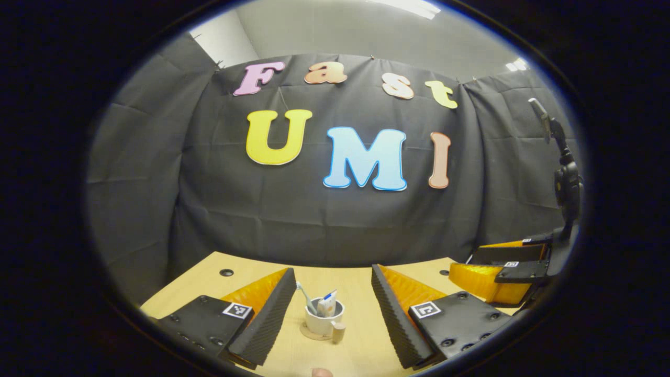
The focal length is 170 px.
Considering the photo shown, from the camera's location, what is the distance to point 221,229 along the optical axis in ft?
2.563

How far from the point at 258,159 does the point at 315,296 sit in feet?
2.529

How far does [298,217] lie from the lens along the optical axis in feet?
2.655

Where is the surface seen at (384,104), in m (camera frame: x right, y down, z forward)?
(0.290, -0.599, 0.830)

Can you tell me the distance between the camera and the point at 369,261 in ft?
2.730

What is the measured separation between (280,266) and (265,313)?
2.306 ft

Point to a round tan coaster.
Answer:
(311, 334)

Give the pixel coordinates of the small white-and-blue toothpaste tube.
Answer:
(327,303)

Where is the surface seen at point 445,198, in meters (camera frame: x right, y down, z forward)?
(0.662, 0.030, 0.855)

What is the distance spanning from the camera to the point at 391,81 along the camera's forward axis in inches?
32.35

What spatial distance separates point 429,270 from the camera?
2.148 feet

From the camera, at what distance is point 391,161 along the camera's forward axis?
2.751 ft

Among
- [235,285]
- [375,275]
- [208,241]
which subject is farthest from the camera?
[208,241]

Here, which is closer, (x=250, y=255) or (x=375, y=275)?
(x=375, y=275)

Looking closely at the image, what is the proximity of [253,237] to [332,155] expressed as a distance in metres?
0.643

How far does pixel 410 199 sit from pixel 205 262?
1085 millimetres

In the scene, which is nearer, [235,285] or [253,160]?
[235,285]

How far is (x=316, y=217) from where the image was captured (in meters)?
0.815

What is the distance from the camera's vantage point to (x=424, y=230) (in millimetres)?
850
